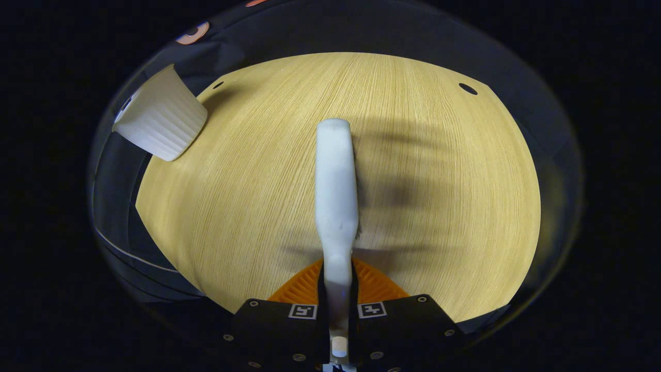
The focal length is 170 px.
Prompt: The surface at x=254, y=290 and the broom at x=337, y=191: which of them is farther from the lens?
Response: I think the surface at x=254, y=290.

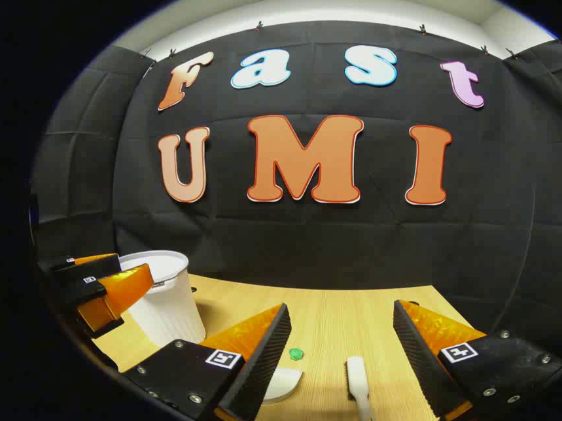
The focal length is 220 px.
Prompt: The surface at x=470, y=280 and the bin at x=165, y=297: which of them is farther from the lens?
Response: I think the surface at x=470, y=280.

